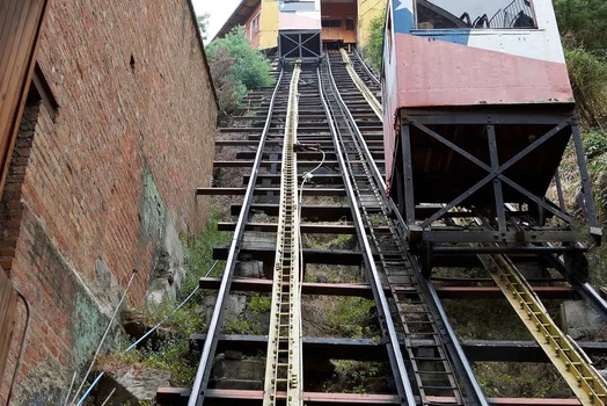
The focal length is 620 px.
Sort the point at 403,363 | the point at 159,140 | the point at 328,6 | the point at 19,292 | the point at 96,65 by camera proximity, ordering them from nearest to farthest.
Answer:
the point at 19,292 → the point at 403,363 → the point at 96,65 → the point at 159,140 → the point at 328,6

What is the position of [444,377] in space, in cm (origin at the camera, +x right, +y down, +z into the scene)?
(98, 121, 431)

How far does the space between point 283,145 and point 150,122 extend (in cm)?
431

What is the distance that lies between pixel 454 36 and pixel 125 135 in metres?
3.45

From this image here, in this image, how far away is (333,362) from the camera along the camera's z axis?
197 inches

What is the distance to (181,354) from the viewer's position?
4912mm

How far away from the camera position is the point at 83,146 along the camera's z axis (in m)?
4.81

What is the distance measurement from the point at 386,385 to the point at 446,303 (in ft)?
6.98

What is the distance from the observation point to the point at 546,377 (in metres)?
5.34

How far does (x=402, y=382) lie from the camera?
3952mm

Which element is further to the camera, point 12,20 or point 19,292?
point 19,292

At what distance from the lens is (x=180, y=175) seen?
8.29 meters

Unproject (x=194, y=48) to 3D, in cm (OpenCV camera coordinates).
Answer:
(-168, -237, 945)

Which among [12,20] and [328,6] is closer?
[12,20]

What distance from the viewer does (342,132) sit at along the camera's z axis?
12.5m

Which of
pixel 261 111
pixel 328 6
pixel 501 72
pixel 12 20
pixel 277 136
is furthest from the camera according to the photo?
pixel 328 6

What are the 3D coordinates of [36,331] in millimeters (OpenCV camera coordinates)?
(-1602, 768, 3708)

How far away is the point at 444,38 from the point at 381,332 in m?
3.22

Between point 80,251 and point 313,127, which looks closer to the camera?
point 80,251

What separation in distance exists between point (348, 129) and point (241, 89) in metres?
5.07

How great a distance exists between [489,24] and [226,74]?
12.0 m

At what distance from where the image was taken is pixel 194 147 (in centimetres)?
927

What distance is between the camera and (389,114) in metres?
7.33
